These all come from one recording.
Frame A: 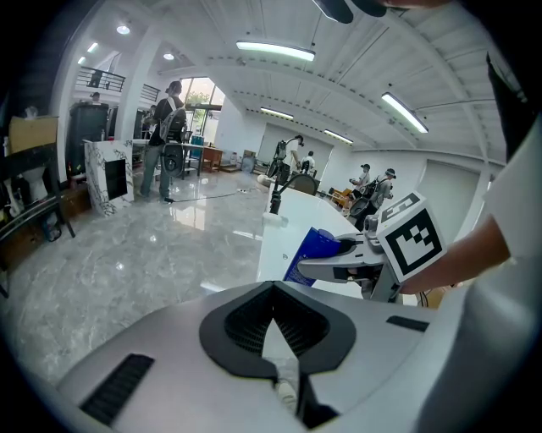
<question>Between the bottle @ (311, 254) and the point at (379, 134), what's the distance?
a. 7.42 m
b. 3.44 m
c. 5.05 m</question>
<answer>c</answer>
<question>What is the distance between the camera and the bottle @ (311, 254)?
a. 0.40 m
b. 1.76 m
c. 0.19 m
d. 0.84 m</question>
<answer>c</answer>
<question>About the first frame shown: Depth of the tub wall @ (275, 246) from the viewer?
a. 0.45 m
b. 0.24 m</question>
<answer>a</answer>
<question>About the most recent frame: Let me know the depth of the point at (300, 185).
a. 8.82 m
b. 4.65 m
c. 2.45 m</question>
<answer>c</answer>
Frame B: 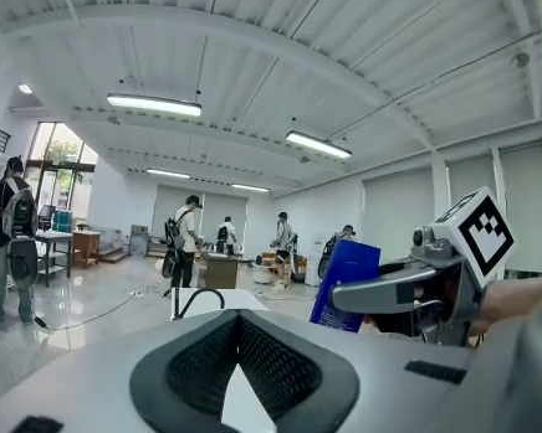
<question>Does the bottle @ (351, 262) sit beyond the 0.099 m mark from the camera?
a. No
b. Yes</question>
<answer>b</answer>
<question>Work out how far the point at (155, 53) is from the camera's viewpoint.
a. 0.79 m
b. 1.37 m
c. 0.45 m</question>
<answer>b</answer>
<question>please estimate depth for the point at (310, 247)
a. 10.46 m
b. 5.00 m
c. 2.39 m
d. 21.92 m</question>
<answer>b</answer>
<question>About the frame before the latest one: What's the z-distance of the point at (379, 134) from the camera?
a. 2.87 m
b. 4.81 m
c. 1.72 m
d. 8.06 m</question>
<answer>a</answer>
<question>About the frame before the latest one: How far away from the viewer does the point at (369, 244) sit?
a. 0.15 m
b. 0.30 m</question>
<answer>a</answer>
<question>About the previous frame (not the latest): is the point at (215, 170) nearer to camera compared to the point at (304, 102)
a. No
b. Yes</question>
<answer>a</answer>
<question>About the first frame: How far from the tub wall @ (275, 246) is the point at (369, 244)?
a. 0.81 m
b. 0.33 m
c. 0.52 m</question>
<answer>b</answer>
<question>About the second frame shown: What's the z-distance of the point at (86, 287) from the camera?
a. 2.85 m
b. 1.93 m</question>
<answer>b</answer>
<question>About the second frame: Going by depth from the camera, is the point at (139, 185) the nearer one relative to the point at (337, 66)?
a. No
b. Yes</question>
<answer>a</answer>
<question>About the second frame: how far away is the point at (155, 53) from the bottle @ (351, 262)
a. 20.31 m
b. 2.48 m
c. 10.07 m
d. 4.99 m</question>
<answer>b</answer>
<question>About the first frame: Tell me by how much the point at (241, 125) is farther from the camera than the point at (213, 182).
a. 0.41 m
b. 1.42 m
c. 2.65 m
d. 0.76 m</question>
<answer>b</answer>
